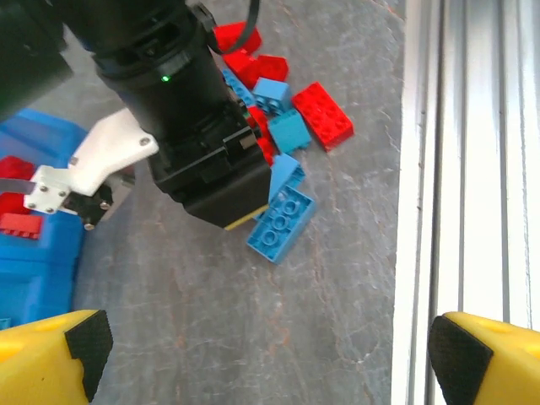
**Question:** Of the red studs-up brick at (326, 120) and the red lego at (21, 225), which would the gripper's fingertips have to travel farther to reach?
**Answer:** The red lego.

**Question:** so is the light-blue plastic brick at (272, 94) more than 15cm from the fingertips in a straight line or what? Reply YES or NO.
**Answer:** YES.

